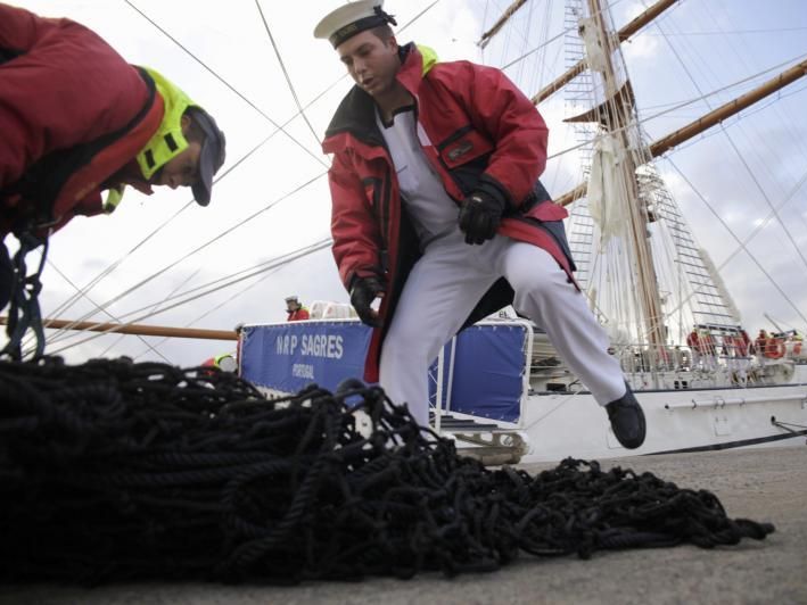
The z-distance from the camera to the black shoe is 282 centimetres.
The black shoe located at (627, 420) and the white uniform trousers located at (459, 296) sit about 76 centimetres from each other.
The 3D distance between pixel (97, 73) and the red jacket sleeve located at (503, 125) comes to 135 centimetres.
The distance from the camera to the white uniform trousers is 295 centimetres.
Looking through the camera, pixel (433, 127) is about 280 centimetres away.
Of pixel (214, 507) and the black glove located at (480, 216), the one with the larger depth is the black glove located at (480, 216).
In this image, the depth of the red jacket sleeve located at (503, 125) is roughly 279 centimetres.
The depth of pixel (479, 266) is 294 centimetres.
